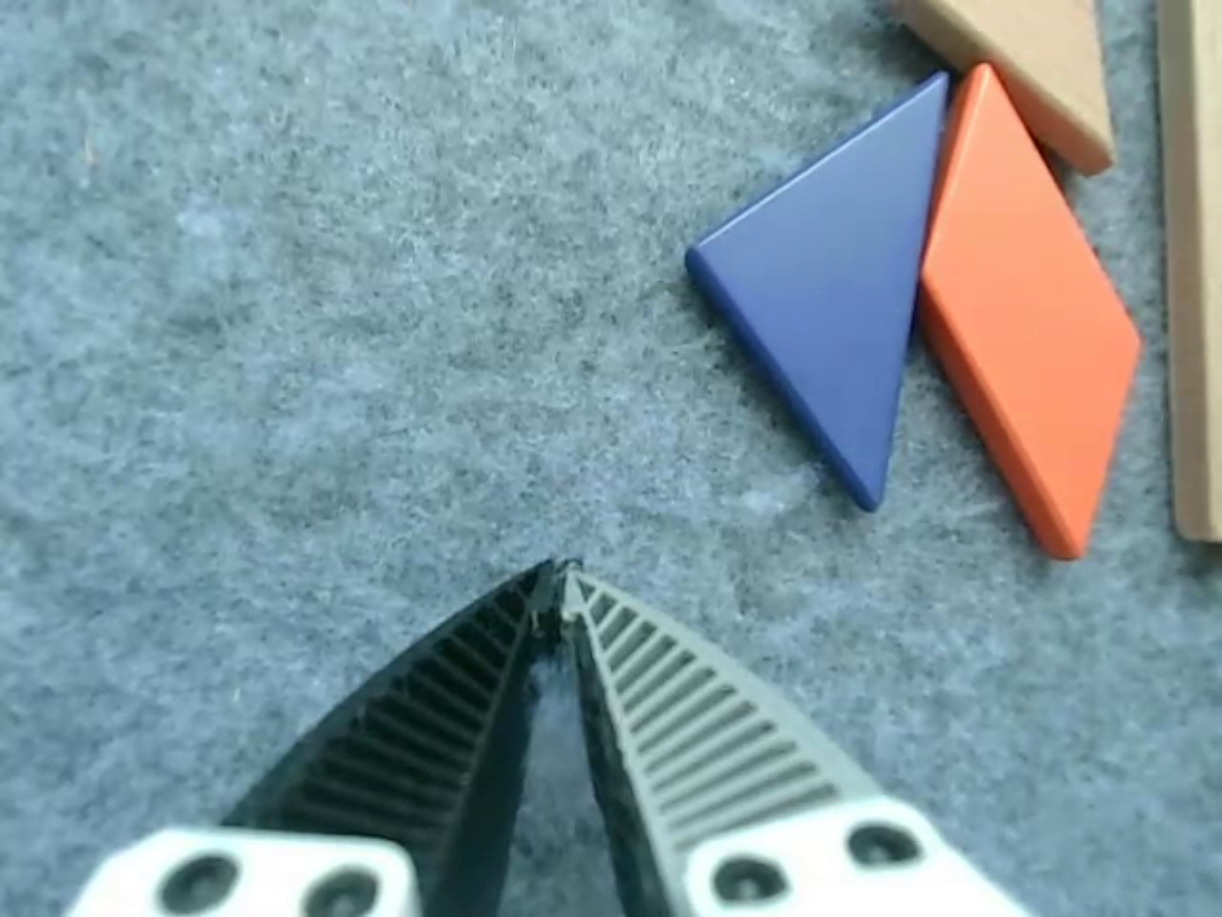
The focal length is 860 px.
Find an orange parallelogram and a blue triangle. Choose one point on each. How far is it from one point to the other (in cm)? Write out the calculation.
Orange parallelogram: at (1022, 323), depth ≈ 12.7 cm
Blue triangle: at (839, 316), depth ≈ 12.4 cm
Difference across the image ≈ 2.8 cm
Depth difference = 12.7 - 12.4 = 0.3 cm
Distance = √(difference across the image² + depth difference²) = √(2.8² + 0.3²) = 2.8 cm
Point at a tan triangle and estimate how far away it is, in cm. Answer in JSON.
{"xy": [1022, 56], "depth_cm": 12.7}
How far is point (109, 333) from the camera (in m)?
0.13
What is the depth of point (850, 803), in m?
0.08
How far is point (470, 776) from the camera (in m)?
0.09
